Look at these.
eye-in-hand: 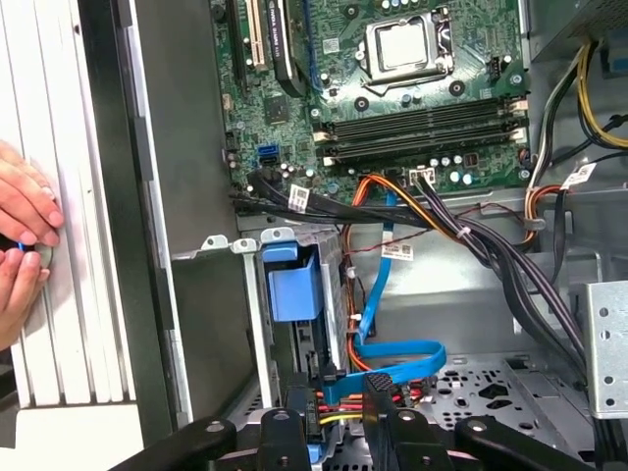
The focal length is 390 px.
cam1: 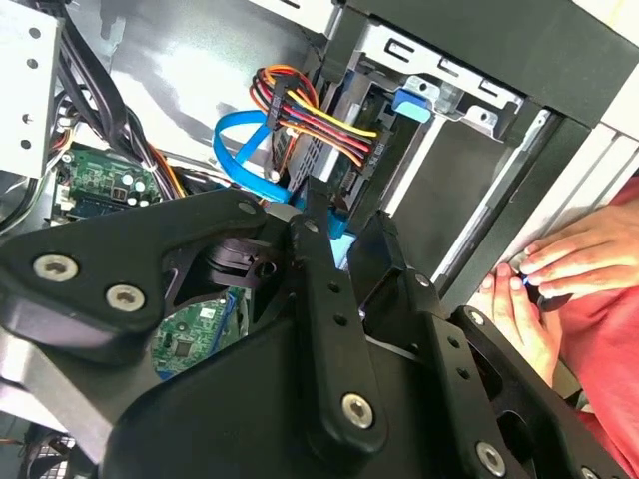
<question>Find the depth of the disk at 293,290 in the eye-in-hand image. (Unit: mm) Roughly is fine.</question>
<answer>Roughly 198 mm.</answer>
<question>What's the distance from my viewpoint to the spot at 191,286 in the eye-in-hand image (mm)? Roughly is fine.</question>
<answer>Roughly 240 mm.</answer>
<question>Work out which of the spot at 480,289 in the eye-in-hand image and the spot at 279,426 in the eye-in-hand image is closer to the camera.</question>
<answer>The spot at 279,426 in the eye-in-hand image.</answer>
